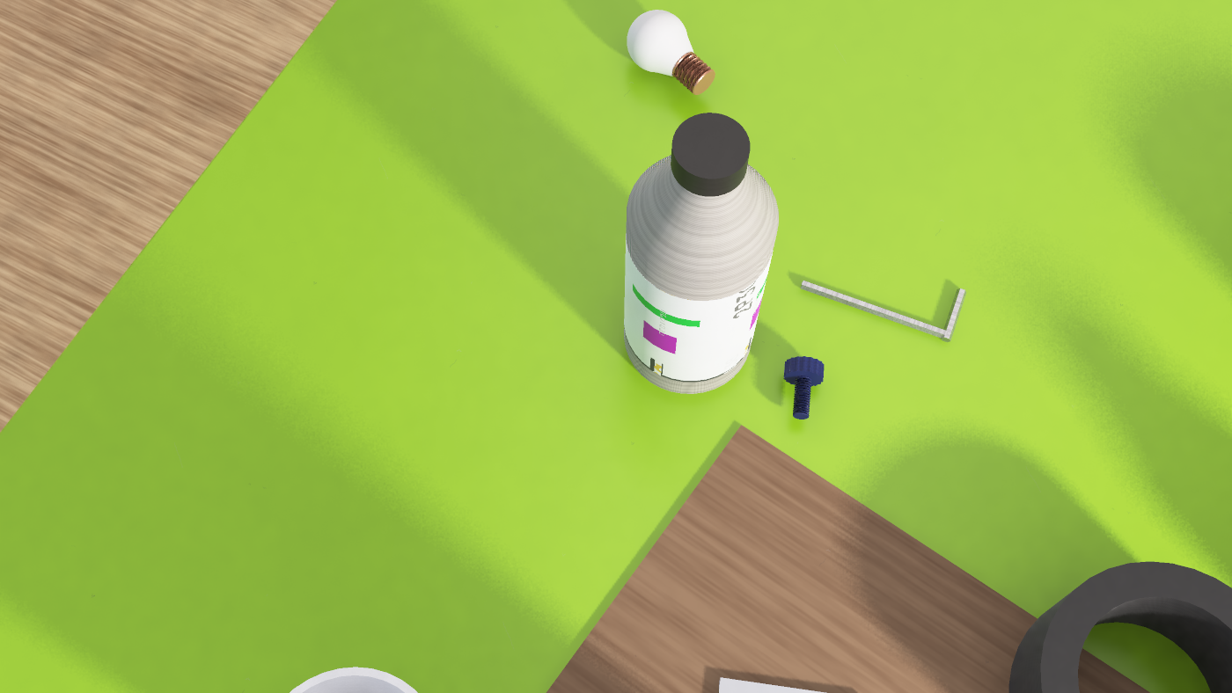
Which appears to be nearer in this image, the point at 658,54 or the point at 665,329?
the point at 665,329

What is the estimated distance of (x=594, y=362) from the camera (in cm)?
65.8

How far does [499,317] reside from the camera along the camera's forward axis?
0.668 m

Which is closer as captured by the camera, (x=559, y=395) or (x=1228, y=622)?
(x=1228, y=622)

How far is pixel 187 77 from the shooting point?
1856mm

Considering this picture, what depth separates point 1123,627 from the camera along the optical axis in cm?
60.4

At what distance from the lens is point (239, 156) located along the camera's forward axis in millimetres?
707

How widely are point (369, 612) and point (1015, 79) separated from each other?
1.460 ft

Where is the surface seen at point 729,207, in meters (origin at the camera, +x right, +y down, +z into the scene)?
(0.045, -0.055, 0.523)

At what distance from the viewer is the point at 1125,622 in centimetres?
60.2

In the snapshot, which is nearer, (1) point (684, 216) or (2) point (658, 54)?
(1) point (684, 216)

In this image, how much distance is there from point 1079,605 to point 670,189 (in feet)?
0.807

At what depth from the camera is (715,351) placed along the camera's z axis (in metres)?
0.608

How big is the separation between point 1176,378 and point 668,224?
0.956ft

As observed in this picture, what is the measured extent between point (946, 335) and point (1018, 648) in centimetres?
15.6

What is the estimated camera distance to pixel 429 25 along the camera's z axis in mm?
743

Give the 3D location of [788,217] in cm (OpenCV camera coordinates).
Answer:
(9.0, -6.7, 69.3)
